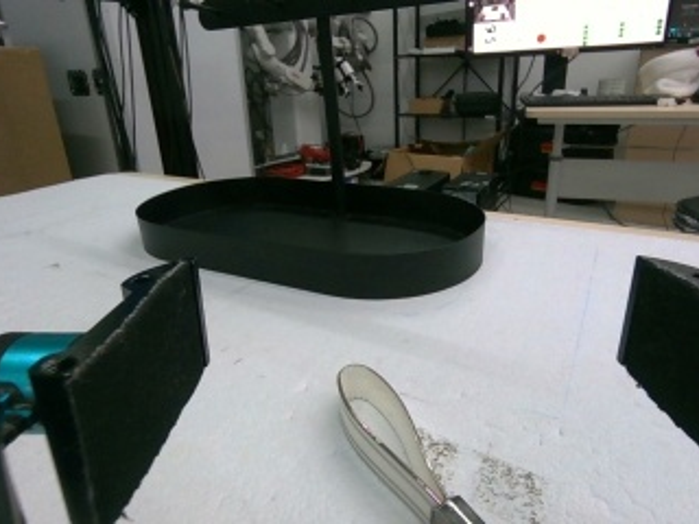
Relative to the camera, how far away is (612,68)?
2.350 metres

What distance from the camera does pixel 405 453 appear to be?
0.577 ft

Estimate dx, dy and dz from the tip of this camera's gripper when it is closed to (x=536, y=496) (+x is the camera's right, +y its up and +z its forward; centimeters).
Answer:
(5.1, -7.2, 4.4)

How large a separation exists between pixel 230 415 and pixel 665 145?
2.467m

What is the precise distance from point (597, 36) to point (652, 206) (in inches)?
50.42

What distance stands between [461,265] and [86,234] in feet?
1.126

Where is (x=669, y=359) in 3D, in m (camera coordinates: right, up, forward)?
(0.058, -0.018, 0.084)

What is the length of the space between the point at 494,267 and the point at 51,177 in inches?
78.47

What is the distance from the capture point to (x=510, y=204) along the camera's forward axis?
2713 millimetres

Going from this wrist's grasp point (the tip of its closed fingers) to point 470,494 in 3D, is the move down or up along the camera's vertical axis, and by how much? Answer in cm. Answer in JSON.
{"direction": "down", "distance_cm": 7.2}

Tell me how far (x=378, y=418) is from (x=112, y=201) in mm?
478

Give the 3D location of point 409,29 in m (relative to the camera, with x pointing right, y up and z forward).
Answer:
(0.417, 1.610, 3.260)

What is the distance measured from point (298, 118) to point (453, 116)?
3.512 ft

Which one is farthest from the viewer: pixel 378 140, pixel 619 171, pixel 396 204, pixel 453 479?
pixel 378 140

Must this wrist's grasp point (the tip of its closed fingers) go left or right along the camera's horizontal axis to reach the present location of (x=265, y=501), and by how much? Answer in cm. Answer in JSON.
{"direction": "left", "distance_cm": 4.0}

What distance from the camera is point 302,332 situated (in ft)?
0.869

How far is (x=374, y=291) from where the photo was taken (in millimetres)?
293

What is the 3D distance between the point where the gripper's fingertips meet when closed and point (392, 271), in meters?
0.176

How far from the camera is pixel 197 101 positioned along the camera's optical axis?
2.339 metres

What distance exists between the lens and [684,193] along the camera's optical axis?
5.666ft

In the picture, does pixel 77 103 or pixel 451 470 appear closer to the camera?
pixel 451 470

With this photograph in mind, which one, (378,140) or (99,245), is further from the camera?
(378,140)

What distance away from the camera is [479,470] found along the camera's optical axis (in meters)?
0.168

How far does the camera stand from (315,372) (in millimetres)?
229

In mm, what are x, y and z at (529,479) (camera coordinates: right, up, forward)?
(63, -76, 163)

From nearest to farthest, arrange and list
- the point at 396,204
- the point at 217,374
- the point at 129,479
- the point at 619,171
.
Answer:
1. the point at 129,479
2. the point at 217,374
3. the point at 396,204
4. the point at 619,171

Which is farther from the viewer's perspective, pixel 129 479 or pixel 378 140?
pixel 378 140
